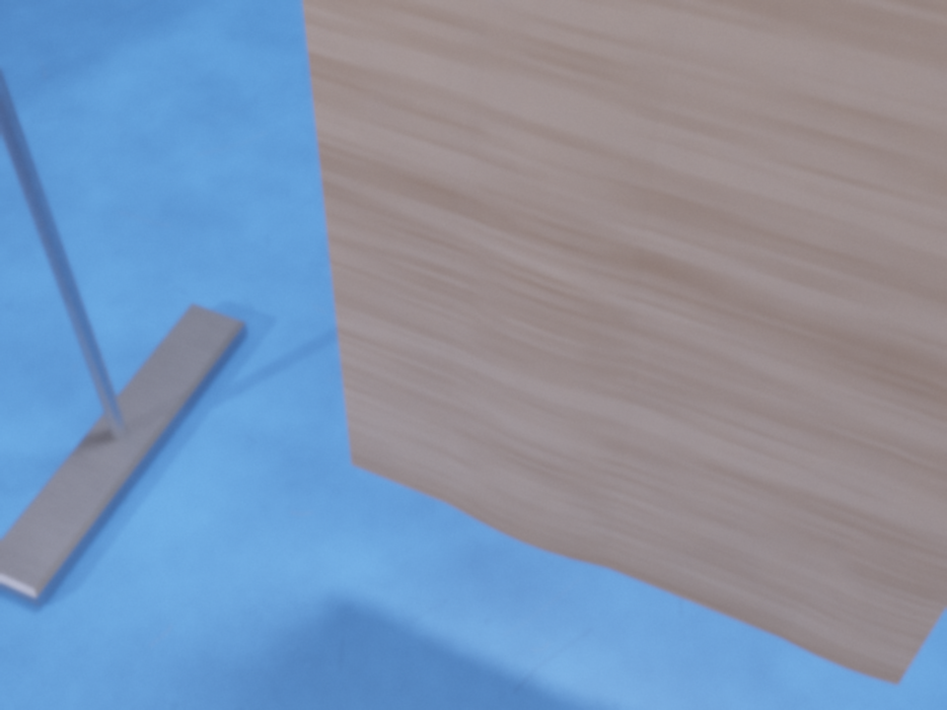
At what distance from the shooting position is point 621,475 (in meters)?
0.38

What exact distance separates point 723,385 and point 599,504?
0.08 m

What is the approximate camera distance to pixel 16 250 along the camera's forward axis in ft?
2.04

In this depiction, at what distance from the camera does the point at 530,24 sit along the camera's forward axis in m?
0.27

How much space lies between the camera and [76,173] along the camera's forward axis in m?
0.66

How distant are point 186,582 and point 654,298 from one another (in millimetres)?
269

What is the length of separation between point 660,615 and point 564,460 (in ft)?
0.46

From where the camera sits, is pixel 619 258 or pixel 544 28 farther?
pixel 619 258

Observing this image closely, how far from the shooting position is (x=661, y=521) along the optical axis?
1.266 ft

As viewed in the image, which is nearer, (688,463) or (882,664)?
(688,463)

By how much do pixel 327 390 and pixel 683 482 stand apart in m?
0.24

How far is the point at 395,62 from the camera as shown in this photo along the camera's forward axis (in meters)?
0.30

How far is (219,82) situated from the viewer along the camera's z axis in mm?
710

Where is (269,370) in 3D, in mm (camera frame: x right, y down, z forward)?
(-95, 7, 572)

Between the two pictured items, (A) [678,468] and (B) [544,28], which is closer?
(B) [544,28]

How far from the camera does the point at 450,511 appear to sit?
1.717 ft

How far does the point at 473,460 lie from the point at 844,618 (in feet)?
0.42

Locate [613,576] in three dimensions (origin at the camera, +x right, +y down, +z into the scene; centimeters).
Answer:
(5.8, 9.1, 50.4)

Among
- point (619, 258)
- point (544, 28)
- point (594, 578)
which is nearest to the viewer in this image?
point (544, 28)

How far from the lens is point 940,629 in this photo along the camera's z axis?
490 millimetres

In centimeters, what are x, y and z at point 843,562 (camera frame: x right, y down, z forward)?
(10.9, 6.1, 36.0)

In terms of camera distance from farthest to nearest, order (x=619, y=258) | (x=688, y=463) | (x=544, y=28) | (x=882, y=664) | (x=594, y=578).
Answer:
1. (x=594, y=578)
2. (x=882, y=664)
3. (x=688, y=463)
4. (x=619, y=258)
5. (x=544, y=28)

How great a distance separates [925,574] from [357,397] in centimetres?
18.6
